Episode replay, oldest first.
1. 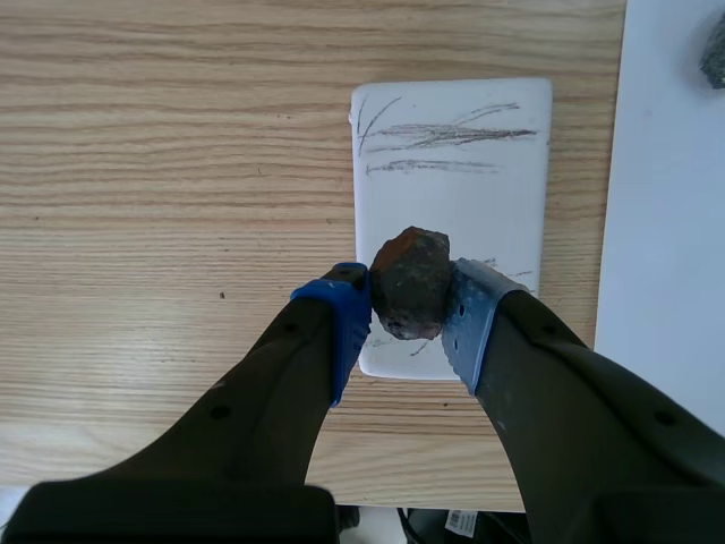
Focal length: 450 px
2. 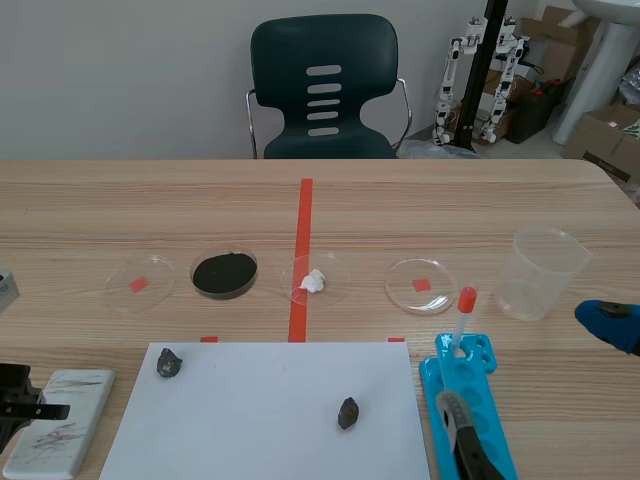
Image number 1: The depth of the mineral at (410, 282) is 12.5 cm.
